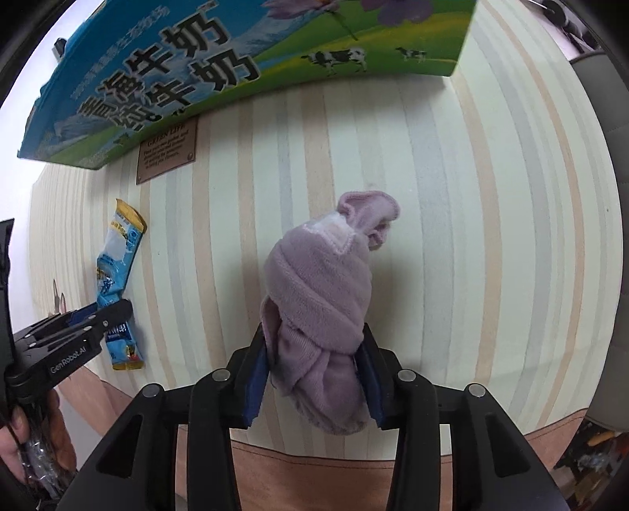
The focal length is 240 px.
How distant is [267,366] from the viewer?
3.60 inches

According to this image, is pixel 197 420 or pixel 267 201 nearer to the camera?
pixel 197 420

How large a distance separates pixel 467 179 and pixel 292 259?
3.81 inches

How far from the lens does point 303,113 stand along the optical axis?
116mm

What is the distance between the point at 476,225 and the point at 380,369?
0.09m

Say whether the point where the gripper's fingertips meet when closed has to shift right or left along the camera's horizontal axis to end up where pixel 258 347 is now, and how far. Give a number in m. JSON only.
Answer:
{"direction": "left", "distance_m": 0.023}

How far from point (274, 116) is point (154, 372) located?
0.709ft

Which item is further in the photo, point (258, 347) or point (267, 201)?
point (267, 201)

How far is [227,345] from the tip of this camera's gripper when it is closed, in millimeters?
57

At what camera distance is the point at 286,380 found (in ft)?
0.29

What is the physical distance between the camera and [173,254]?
143 millimetres

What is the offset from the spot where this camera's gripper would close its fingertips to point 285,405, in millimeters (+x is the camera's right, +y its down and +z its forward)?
(-18, 50, 6)

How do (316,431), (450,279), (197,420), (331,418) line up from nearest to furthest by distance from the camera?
1. (197,420)
2. (331,418)
3. (450,279)
4. (316,431)

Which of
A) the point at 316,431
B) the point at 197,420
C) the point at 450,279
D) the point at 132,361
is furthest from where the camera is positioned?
the point at 132,361

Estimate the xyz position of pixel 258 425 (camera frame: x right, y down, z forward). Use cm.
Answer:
(-3.9, 11.2, 14.2)

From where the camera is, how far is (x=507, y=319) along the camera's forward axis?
0.330 feet

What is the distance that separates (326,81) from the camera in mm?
111

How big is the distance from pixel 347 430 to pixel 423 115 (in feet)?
0.51

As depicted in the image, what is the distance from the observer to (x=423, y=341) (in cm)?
11.3

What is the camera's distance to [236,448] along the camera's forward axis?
15.2 cm

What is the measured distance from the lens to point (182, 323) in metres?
0.15

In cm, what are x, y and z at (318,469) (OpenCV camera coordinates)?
(0.4, 15.4, 13.8)

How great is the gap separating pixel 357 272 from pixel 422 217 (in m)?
0.05

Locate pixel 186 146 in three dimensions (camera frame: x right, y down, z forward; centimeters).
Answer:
(-8.7, -8.2, 13.5)

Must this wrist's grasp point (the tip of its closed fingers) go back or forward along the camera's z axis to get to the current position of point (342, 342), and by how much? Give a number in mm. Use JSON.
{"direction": "back", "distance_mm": 42}

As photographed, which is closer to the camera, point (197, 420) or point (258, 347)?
point (197, 420)

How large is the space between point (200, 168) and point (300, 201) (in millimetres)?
72
